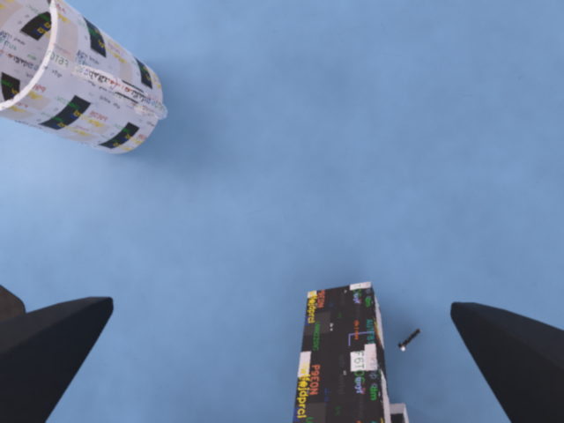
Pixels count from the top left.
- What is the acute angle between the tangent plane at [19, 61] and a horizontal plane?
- 89 degrees
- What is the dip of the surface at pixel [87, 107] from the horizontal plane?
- 89 degrees
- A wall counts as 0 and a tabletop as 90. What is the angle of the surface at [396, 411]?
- 0 degrees
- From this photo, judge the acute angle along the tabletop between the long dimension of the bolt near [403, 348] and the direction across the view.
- 45 degrees
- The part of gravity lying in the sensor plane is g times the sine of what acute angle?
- 21 degrees
